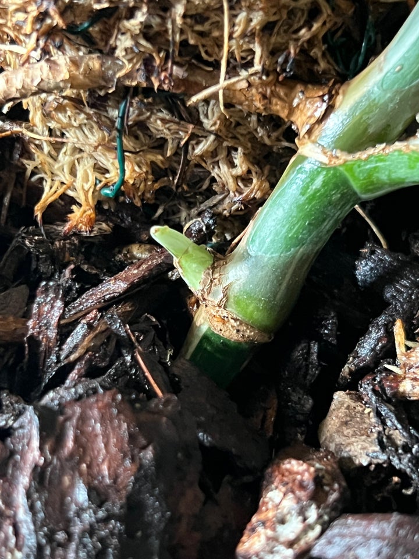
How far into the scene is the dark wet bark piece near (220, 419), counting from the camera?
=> 15.6 centimetres
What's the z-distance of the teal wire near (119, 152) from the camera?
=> 16.7 centimetres
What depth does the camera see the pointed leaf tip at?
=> 16.6 centimetres
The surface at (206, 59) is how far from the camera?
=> 15.5 centimetres
